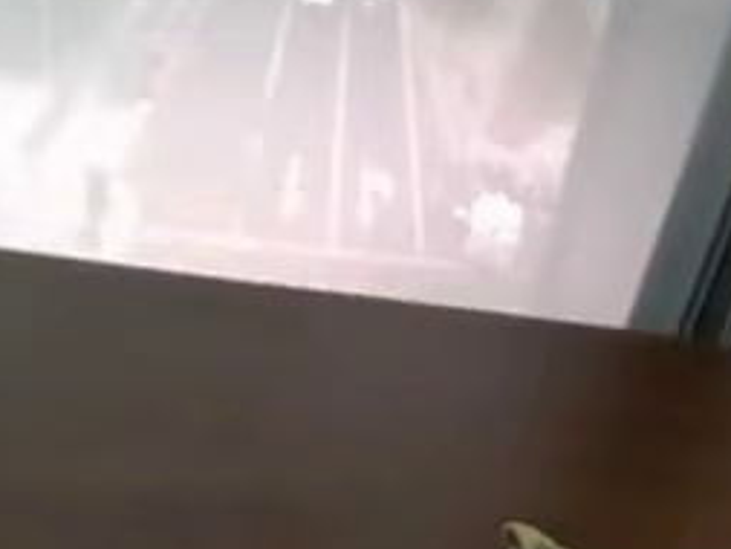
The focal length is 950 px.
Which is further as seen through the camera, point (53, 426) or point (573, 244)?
point (573, 244)

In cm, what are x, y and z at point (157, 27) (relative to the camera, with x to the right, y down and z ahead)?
(-11.3, -13.7, 56.6)

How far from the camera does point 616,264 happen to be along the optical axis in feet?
2.11

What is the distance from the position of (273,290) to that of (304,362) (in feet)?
0.17

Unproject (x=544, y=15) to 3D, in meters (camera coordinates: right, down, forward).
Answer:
(0.106, -0.150, 0.558)

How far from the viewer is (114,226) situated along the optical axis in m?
0.62

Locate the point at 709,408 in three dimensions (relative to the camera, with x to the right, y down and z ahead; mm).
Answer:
(157, 61, 413)

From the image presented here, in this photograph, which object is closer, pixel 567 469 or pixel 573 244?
pixel 567 469

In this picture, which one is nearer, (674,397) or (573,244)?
(674,397)

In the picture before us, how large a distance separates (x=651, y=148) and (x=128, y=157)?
1.062 feet

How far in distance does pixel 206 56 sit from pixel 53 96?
92mm

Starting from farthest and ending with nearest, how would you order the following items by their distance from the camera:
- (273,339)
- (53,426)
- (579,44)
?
(579,44)
(273,339)
(53,426)

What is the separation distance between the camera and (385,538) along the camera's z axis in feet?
1.10

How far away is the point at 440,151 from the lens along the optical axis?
0.60 meters

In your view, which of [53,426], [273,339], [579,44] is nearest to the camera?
[53,426]

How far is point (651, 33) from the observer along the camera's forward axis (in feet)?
1.84

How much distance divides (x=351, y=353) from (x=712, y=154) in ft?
1.02

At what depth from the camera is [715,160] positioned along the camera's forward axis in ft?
1.97

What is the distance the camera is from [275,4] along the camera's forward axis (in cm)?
55.9

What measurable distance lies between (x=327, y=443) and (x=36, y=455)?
0.10m

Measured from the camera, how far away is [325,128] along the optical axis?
23.44 inches

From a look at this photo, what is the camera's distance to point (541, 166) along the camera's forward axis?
0.61 m

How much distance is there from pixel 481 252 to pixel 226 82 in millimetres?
193
